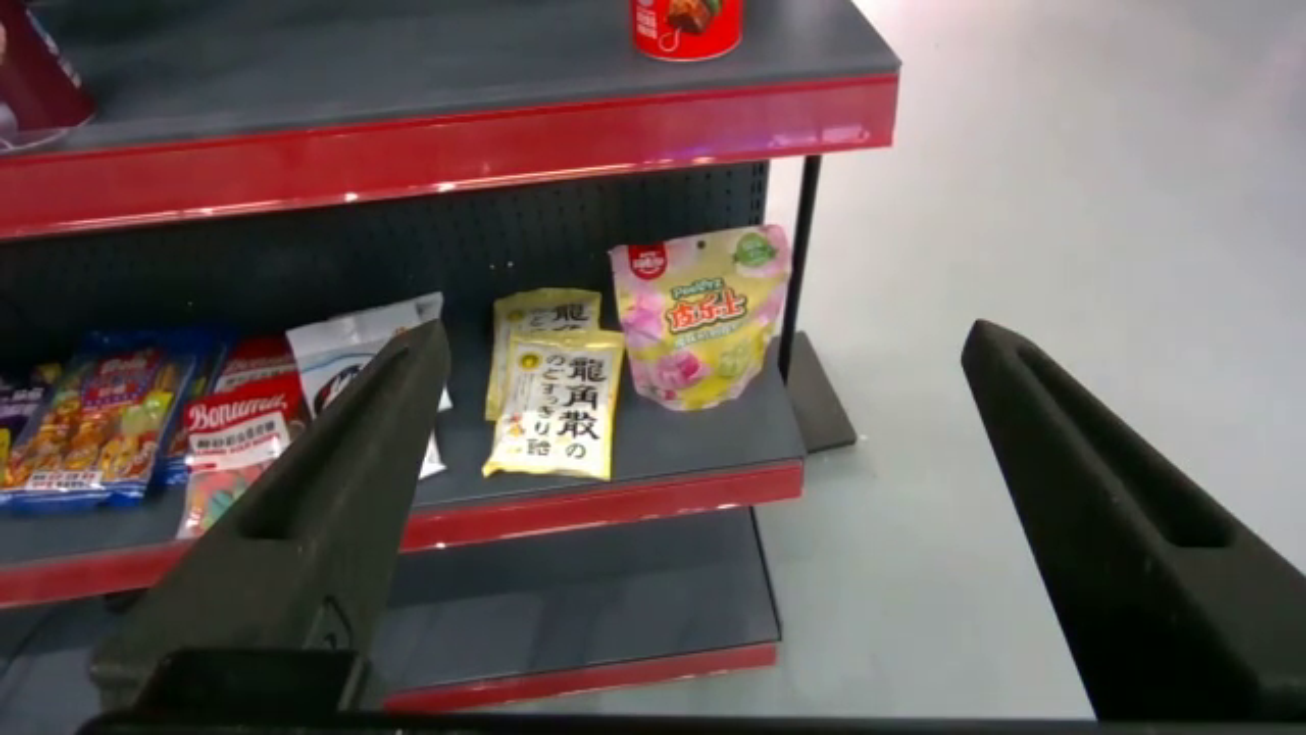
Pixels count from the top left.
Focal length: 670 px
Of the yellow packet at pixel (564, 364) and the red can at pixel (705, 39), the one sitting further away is the yellow packet.
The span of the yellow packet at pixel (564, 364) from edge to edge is 0.12 meters.
